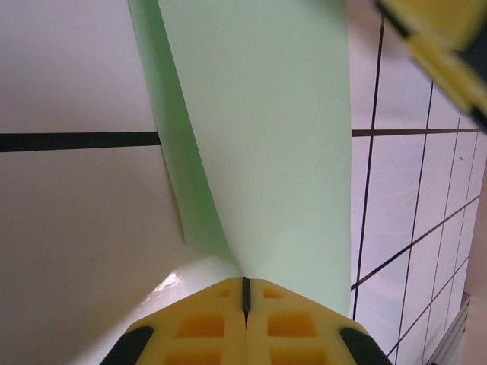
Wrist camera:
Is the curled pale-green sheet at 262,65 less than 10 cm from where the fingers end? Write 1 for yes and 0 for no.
1
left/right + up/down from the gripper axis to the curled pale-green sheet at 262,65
right by 0.6 cm and up by 6.2 cm
